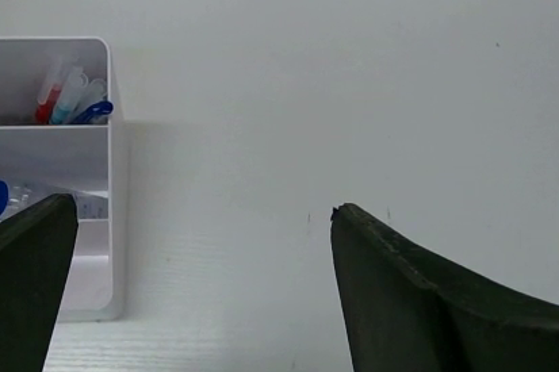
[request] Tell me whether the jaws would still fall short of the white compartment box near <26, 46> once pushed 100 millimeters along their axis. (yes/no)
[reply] yes
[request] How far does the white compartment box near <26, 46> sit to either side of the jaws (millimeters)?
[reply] left: 111 millimeters
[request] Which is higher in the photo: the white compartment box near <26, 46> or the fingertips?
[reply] the white compartment box near <26, 46>
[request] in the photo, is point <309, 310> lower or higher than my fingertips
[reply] lower
